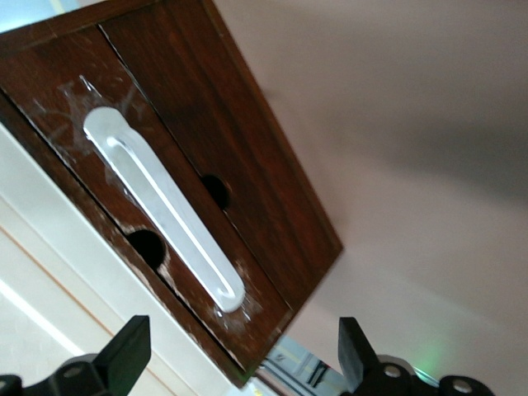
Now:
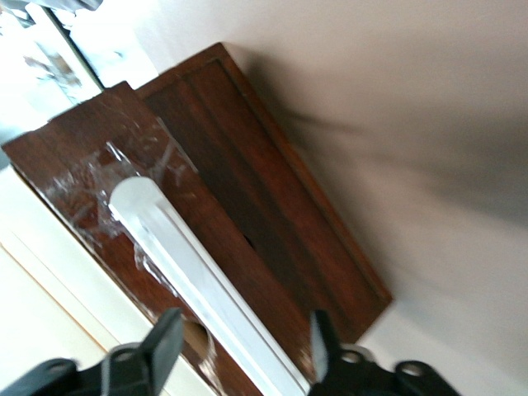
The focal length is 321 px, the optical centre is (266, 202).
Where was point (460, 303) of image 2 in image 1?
[412, 231]
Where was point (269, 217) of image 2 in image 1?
[243, 161]
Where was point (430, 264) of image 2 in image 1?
[391, 198]
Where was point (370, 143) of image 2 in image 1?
[356, 79]
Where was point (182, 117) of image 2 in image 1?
[161, 44]
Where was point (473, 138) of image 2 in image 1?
[459, 62]
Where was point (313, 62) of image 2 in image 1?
out of view
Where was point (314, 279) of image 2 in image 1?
[283, 225]
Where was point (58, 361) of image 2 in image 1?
on the gripper
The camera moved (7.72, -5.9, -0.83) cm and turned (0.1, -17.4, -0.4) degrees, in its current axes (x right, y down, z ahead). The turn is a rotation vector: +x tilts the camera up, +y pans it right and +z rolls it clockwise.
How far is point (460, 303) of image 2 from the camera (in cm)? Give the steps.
In image 1: (412, 231)
Lens distortion: small
Corrected for the turn = (412, 231) rotated by (-0.1, 17.4, 0.4) degrees = (553, 240)
Parallax in x = 553 - 460 = 93 px
Pixels from centre = 553 - 266 = 287 px
Depth = (focal length * move right - pixels from centre * move ahead) / parallax = (321 * 7.72 - 287 * (-0.83)) / 93 = (2478.12 - (-238.21)) / 93 = 2716.33 / 93 = 29.2 cm
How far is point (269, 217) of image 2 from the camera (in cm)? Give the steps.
In image 1: (243, 161)
Lens distortion: small
Corrected for the turn = (243, 161) rotated by (-0.1, 17.4, 0.4) degrees = (342, 161)
Parallax in x = 342 - 269 = 73 px
Pixels from centre = 342 - 266 = 76 px
Depth = (focal length * move right - pixels from centre * move ahead) / parallax = (321 * 7.72 - 76 * (-0.83)) / 73 = (2478.12 - (-63.08)) / 73 = 2541.2 / 73 = 34.8 cm
